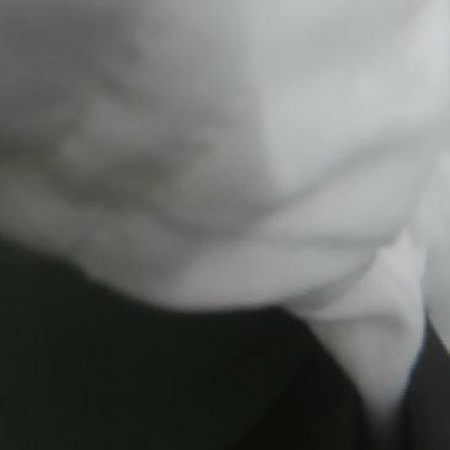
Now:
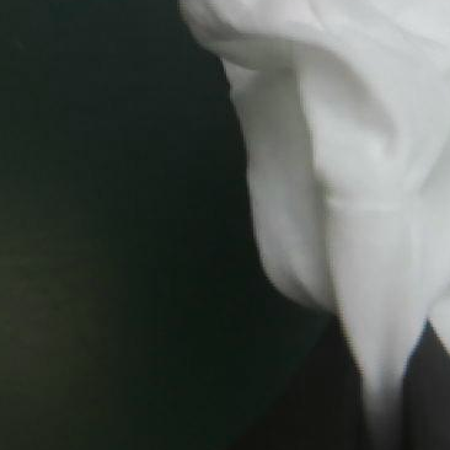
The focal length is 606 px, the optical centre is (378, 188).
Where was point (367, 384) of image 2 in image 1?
moved
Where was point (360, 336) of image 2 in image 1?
moved
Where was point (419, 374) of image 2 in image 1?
on the gripper
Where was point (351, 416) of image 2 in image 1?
on the gripper
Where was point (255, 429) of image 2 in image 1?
on the gripper
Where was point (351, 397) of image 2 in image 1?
on the gripper
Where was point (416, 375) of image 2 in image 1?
on the gripper
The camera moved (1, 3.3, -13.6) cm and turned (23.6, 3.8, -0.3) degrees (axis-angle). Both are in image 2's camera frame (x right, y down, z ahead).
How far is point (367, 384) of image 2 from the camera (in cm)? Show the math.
In image 1: it moved, so can't triangulate
Depth: about 9.4 cm
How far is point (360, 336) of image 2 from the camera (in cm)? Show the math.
In image 1: it moved, so can't triangulate
Depth: about 10.1 cm
